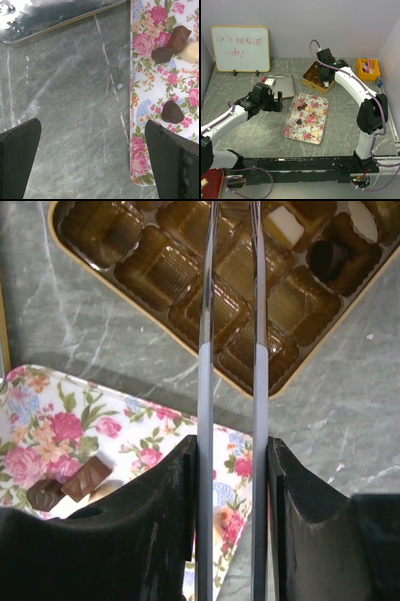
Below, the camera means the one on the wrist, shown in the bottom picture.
Compute the depth of the gold box at pixel (141, 259) in camera coordinates. Report lengths in inches.
Answer:
10.3 in
depth of the spot at (113, 335)
Report lengths in inches.
Answer:
11.6 in
Kindly provide the distance between the spot at (19, 359) and the gold box at pixel (141, 259). Report lengths in inches.
Answer:
5.0 in
